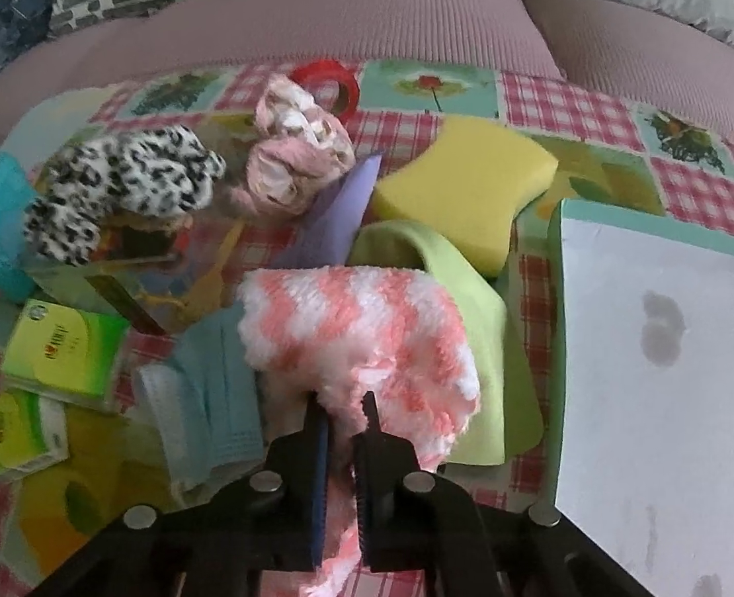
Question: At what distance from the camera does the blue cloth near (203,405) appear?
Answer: roughly 15.2 centimeters

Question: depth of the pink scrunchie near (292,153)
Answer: roughly 20.6 centimeters

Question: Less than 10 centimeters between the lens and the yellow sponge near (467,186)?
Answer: no

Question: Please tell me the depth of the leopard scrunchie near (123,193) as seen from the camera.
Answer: roughly 12.6 centimeters

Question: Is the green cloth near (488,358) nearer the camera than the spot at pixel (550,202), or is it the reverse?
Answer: the green cloth near (488,358)

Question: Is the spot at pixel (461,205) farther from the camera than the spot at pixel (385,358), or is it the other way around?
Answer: the spot at pixel (461,205)

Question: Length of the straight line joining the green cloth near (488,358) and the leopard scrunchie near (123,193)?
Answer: roughly 14.5 centimeters

